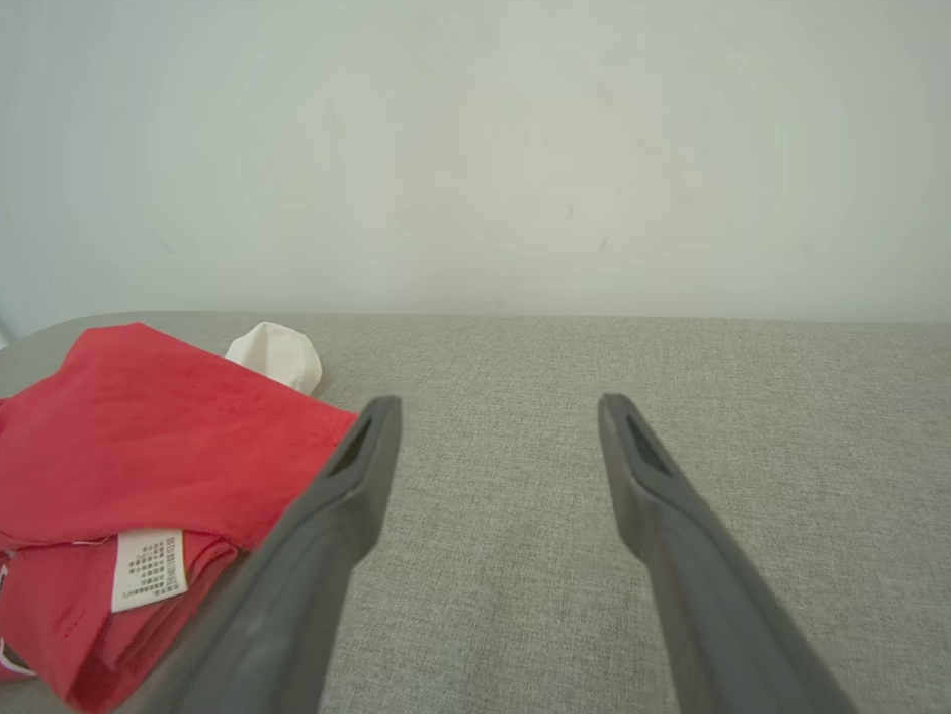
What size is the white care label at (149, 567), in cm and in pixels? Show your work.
Physical size ≈ 2.7 cm
Edges: (149, 530), (149, 603)
Size in pixels = 603 - 530 = 73 px
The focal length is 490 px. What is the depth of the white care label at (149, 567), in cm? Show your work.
Depth = focal length × physical size / size in pixels = 490 × 2.7 / 73 = 18.1 cm
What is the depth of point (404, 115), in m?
0.451
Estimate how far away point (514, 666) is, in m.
0.168
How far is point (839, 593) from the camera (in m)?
0.174
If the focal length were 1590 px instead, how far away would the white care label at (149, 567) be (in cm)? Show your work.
Depth = focal length × physical size / size in pixels = 1590 × 2.7 / 73 = 58.8 cm
